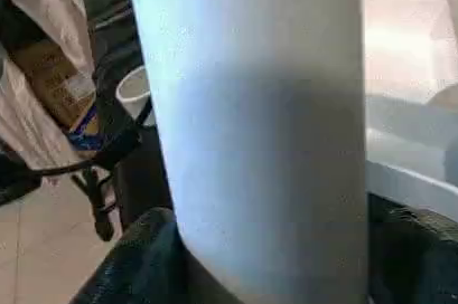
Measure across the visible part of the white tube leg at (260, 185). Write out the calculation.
Physical span ≈ 3.7 cm
Edges: (173, 192), (364, 177)
Span in the image = √((364 - 173)² + (192 - 177)²) = 192 px
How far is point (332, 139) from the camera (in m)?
0.08
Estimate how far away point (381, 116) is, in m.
0.29
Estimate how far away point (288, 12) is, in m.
0.07
